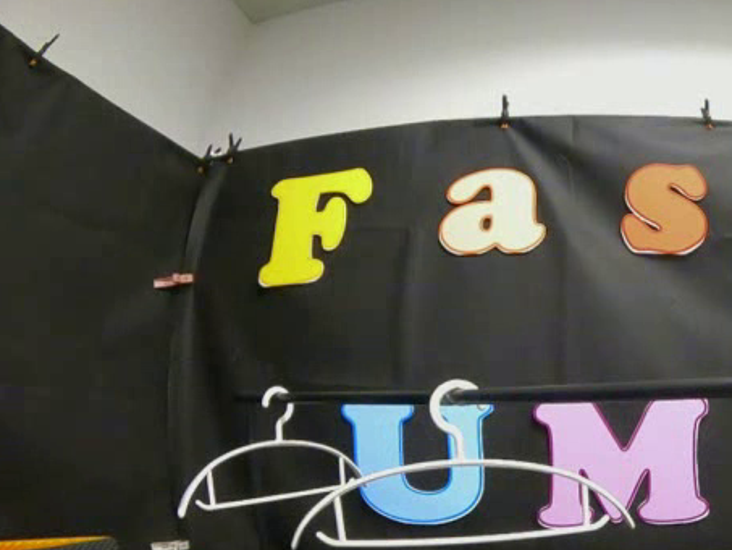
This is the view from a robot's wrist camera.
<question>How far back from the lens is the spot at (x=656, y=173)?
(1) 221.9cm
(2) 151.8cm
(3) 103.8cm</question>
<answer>3</answer>
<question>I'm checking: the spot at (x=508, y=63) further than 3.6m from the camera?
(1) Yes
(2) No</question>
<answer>2</answer>
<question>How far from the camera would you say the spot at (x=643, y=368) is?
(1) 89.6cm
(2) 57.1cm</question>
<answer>1</answer>
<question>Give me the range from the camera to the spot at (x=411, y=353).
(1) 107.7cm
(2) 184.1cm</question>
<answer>1</answer>
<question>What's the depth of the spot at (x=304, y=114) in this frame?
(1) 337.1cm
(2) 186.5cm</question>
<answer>2</answer>
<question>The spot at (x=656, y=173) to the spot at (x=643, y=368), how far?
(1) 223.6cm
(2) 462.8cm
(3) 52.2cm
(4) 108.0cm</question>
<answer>3</answer>
